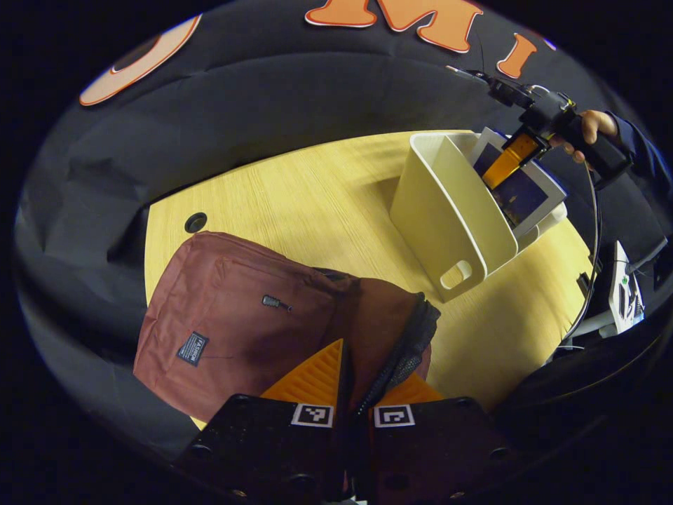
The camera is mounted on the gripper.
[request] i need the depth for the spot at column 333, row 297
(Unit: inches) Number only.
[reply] 11.3
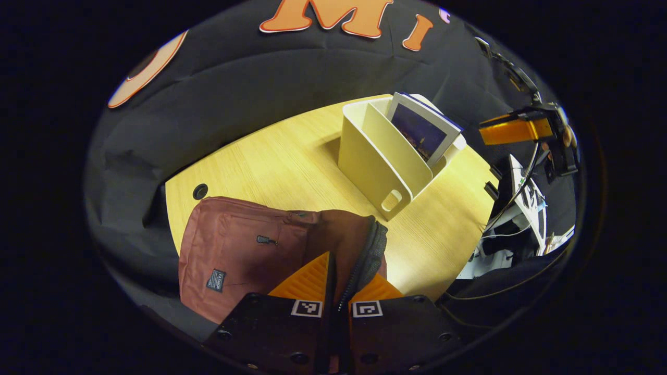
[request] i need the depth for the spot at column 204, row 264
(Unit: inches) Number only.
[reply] 8.3
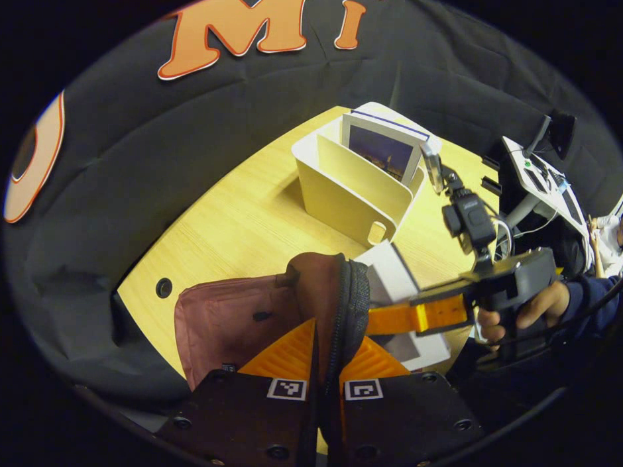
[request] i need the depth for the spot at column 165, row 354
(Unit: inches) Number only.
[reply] 13.1
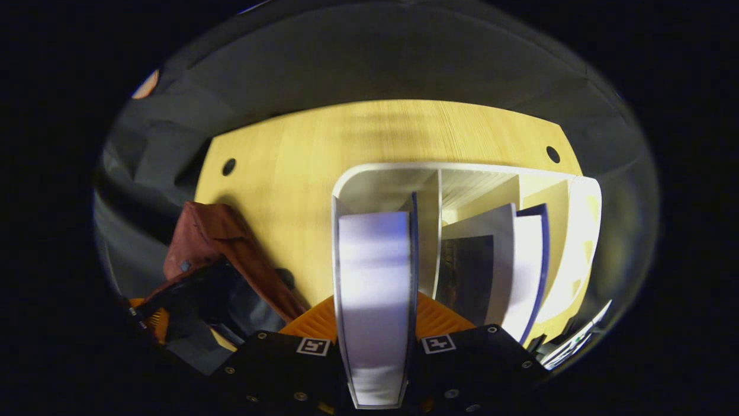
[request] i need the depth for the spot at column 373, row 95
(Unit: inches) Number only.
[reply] 13.1
